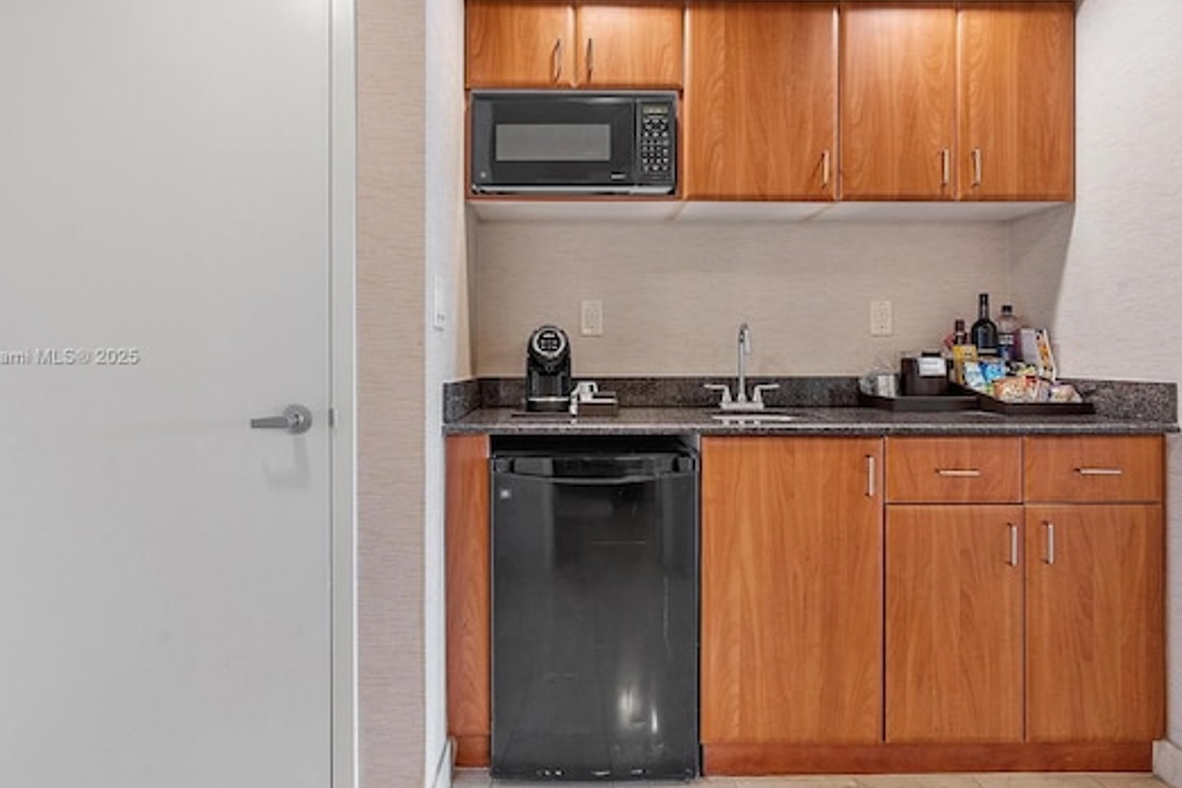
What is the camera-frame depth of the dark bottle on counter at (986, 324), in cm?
279.7
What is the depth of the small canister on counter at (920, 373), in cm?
272.1
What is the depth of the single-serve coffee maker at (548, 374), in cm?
260.7
